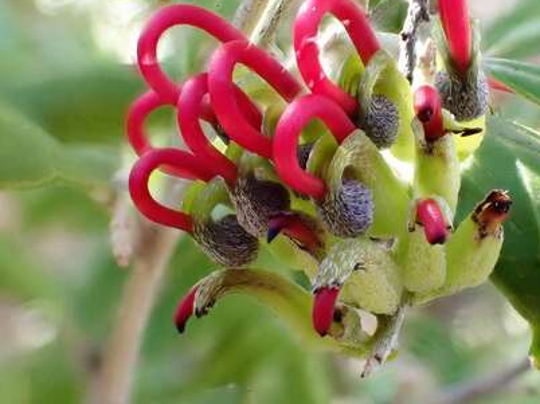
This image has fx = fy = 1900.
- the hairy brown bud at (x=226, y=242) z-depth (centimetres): 15.2
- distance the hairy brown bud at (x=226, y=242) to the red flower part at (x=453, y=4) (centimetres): 2.7
